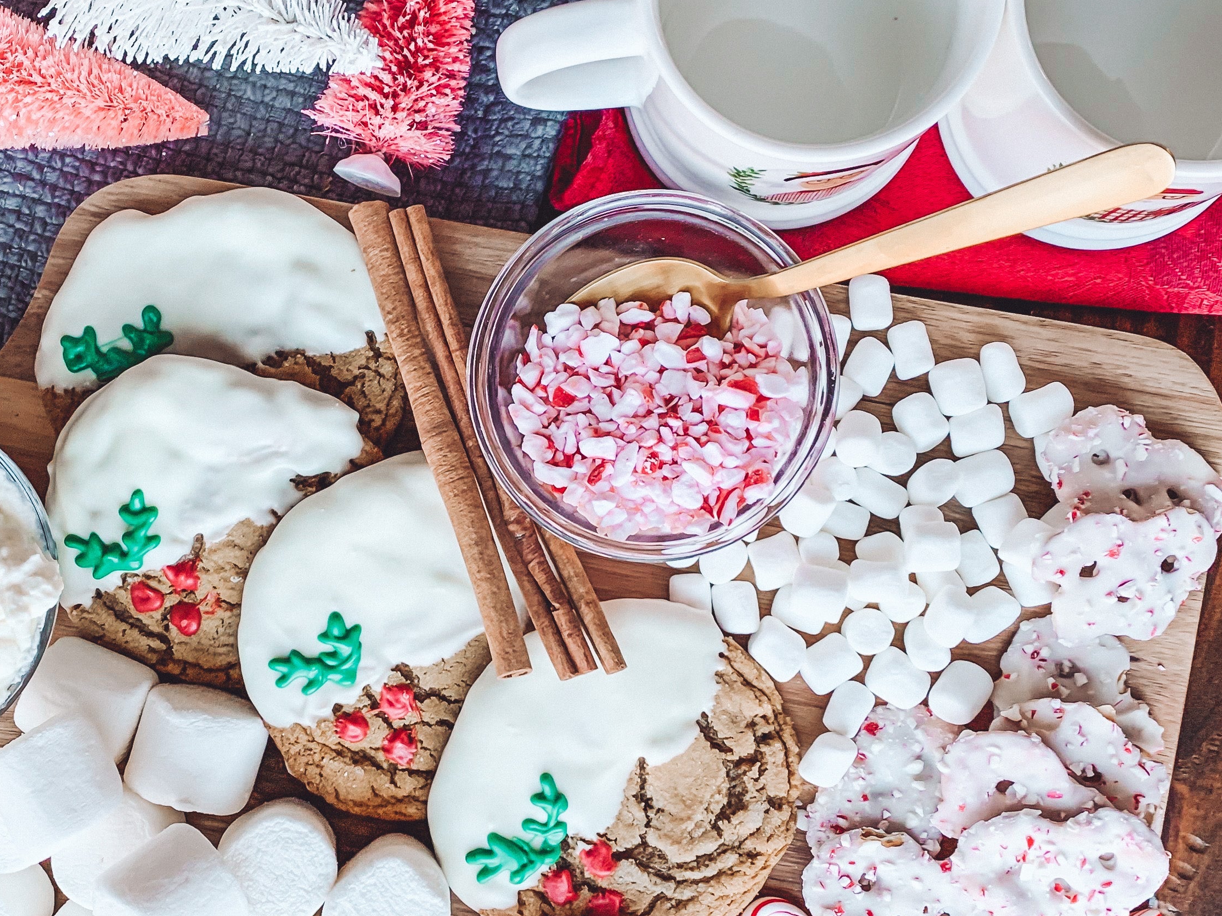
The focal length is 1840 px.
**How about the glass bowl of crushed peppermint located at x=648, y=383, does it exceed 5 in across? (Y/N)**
N

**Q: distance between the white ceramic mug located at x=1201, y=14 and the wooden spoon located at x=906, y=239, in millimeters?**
roughly 124 mm

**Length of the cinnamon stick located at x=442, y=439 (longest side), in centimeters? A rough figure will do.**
Estimated 12 cm.

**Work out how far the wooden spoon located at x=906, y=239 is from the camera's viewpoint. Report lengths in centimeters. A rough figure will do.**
The depth is 39 cm.

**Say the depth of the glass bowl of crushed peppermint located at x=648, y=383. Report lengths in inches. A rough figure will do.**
Estimated at 17 in.

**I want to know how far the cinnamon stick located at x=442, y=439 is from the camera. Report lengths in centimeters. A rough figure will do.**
Estimated at 46 cm.

